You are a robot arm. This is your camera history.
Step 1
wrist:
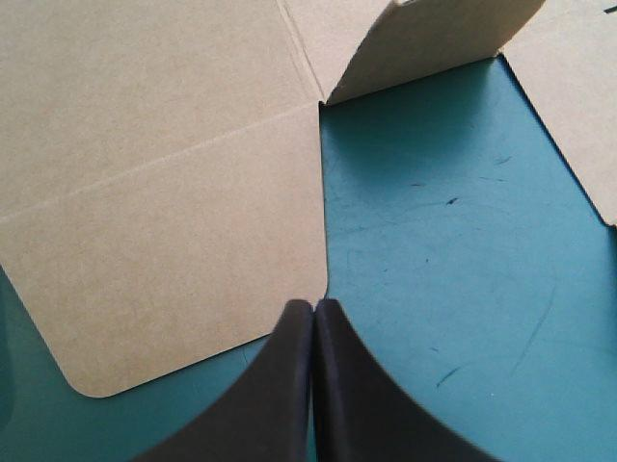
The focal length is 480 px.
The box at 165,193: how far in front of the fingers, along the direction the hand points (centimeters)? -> 11.7 cm
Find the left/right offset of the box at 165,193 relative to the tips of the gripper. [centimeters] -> 7.1 cm to the left
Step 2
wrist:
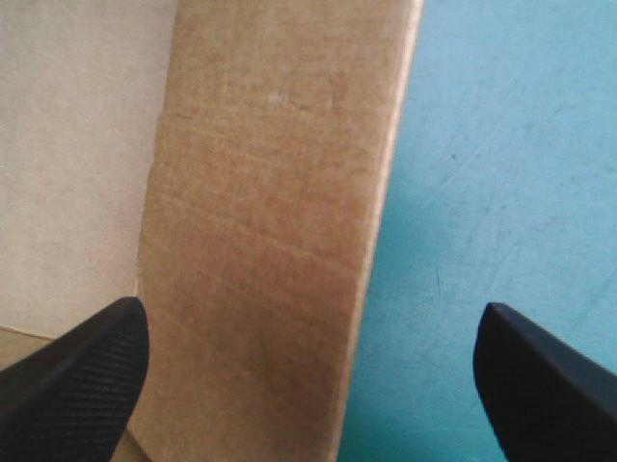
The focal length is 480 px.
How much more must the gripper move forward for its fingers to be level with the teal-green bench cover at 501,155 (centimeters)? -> 10.0 cm
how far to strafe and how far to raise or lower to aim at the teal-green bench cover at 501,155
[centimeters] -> 8.3 cm to the right; 2.1 cm up
